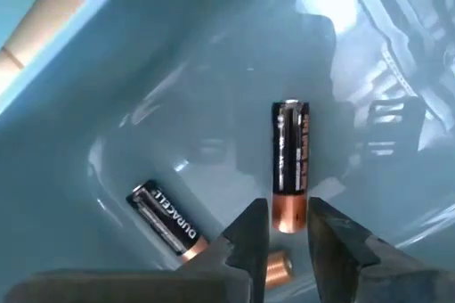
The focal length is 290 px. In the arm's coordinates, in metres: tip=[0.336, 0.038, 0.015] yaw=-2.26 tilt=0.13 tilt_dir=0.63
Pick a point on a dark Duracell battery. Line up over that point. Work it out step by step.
Dark Duracell battery: pixel (290, 160)
Where the gripper would land: (283, 209)
Error right in the picture ~ 0.002 m
Error up in the picture ~ 0.020 m
Picture right, in the arm's axes = (cos(yaw), sin(yaw)) = (cos(-2.26), sin(-2.26)) = (-0.636, -0.772)
Picture up, in the arm's axes = (-sin(yaw), cos(yaw)) = (0.772, -0.636)
Move = error right * picture right + error up * picture up = 0.002 * (-0.636, -0.772) + 0.020 * (0.772, -0.636) = (0.014, -0.014) m
New position = tip + move = (0.336, 0.038) + (0.014, -0.014) = (0.350, 0.024) m
Distance to move = sqrt(0.014**2 + (-0.014)**2) = 0.01980 m
Lined up already (within 0.02 m)? 0.01980 < 0.02, so yes
